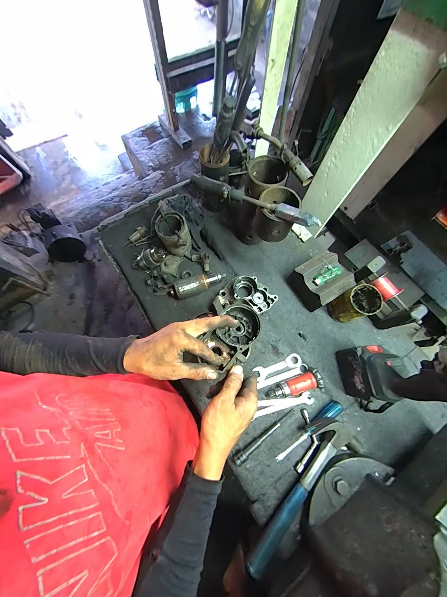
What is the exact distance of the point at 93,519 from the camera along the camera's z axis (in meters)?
0.185

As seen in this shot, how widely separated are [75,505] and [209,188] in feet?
1.658

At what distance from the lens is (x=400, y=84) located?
0.408 metres

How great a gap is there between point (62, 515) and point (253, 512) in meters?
0.441

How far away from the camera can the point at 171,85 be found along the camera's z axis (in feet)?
6.210

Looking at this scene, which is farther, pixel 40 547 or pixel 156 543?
pixel 156 543

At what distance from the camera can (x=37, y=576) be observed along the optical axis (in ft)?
0.443

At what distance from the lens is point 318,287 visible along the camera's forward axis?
20.61 inches

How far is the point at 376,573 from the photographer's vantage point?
29.2 cm

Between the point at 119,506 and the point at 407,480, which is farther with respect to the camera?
the point at 407,480

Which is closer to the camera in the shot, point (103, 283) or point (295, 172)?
point (295, 172)

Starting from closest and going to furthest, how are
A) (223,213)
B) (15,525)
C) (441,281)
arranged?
(15,525) < (223,213) < (441,281)

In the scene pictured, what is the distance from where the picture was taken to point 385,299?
480 mm

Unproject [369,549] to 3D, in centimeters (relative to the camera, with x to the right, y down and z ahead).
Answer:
(23.3, 40.0, 32.3)

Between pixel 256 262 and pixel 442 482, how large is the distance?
1.940 ft

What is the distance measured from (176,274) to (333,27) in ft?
6.022

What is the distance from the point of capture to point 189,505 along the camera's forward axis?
0.830 ft

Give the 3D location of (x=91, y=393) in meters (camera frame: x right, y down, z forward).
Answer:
(-0.191, 0.138, 0.293)

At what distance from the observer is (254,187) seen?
46.3 centimetres

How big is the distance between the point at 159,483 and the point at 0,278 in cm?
166.2

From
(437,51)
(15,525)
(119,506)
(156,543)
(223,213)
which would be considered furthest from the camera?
(223,213)

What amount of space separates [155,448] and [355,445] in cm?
43.7

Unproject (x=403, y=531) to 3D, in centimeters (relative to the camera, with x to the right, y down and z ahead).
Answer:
(28.1, 36.3, 31.7)
